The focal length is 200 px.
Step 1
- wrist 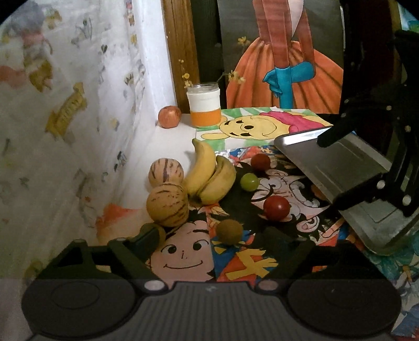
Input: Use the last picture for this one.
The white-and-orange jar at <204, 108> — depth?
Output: Roughly 452 millimetres.
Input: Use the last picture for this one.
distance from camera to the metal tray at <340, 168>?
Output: Roughly 287 millimetres.
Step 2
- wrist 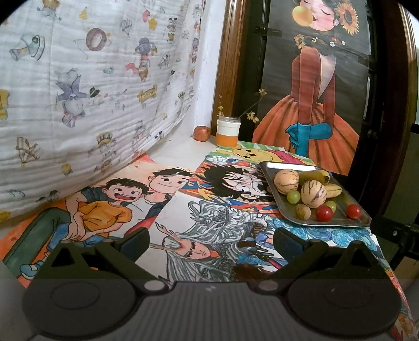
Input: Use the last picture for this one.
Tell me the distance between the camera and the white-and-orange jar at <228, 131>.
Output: Roughly 655 millimetres.
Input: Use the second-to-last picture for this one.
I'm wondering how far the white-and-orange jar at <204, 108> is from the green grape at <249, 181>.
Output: Roughly 271 millimetres.
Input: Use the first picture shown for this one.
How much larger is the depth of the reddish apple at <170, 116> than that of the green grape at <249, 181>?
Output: Roughly 219 millimetres.
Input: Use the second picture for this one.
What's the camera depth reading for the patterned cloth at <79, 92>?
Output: Roughly 186 millimetres.
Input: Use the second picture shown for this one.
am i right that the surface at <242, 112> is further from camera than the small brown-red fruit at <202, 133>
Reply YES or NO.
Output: YES.
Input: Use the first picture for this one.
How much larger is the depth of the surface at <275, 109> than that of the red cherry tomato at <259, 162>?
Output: Roughly 255 millimetres.
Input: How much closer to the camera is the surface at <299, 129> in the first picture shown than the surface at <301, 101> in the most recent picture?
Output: 412 millimetres.
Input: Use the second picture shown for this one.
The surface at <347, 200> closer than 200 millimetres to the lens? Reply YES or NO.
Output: NO.
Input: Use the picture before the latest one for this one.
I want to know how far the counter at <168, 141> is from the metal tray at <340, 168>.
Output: Roughly 368 millimetres.
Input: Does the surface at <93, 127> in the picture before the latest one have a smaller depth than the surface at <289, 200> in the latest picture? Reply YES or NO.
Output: YES.
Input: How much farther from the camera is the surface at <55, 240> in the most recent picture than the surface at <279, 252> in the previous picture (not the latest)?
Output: 45 millimetres.
